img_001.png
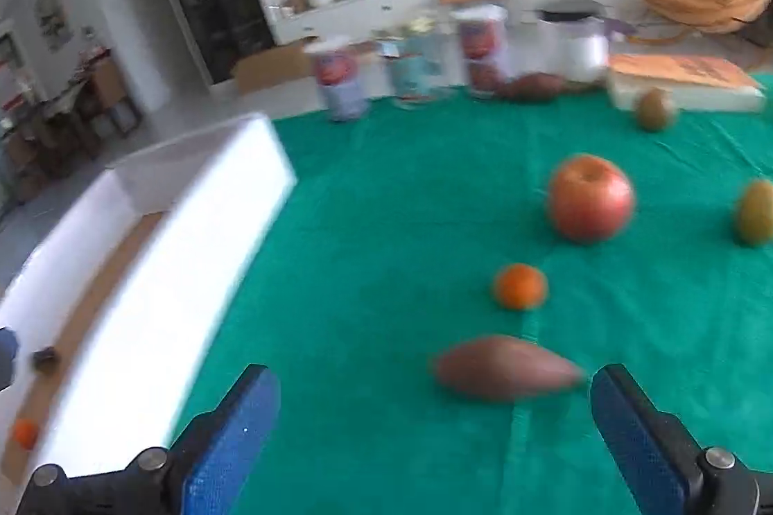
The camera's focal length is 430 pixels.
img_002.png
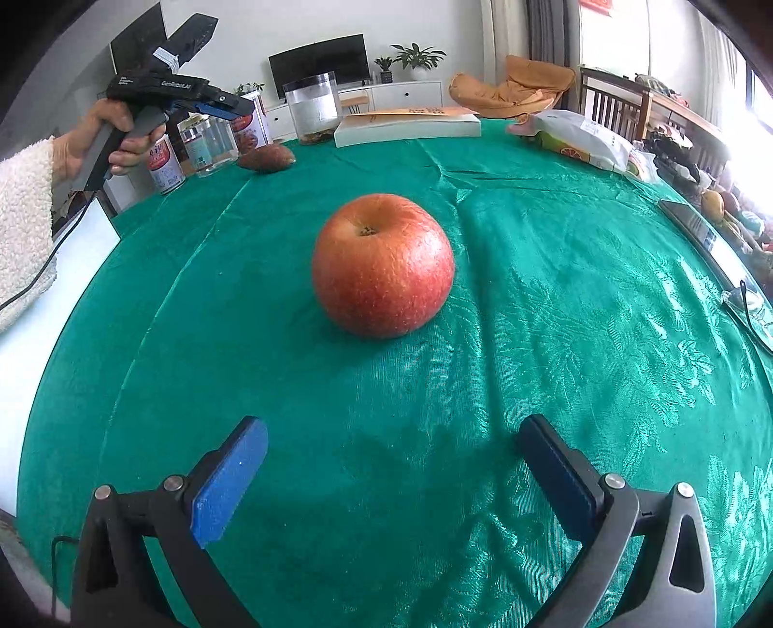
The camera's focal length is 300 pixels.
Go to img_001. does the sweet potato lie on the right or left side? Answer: right
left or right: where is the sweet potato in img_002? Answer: left
